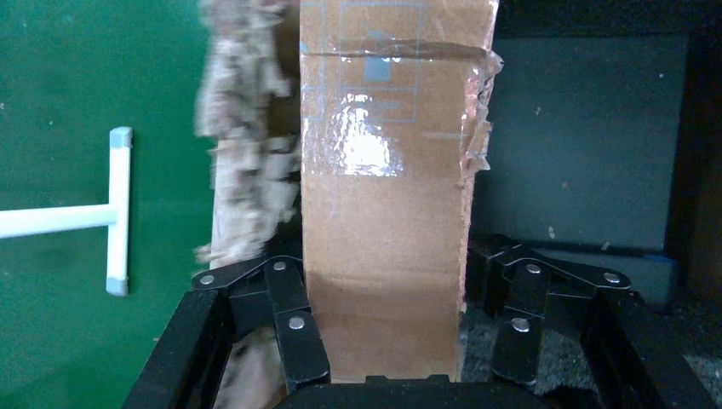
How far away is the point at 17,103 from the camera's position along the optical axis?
1.216 ft

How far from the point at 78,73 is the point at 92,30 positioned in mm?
43

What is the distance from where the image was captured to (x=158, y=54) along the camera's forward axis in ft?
1.073

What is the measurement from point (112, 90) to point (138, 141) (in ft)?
0.171

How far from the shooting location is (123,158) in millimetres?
345

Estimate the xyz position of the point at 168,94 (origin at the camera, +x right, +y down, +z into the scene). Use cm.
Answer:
(-17.4, -10.3, 33.1)

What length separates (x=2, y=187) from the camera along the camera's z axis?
39.3cm

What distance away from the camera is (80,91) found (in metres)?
0.352

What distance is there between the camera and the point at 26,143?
37.6 centimetres

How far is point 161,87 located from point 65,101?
110 millimetres

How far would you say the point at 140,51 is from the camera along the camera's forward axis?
33.1 cm

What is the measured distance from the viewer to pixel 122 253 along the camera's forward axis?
0.363 metres

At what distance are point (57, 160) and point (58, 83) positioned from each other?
7.5 cm

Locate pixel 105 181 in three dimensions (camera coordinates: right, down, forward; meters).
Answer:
(-0.252, -0.028, 0.361)

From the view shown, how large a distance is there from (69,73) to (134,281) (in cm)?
21.0

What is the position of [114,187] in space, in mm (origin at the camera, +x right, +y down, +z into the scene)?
(-237, -20, 352)

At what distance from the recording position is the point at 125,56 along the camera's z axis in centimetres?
33.5
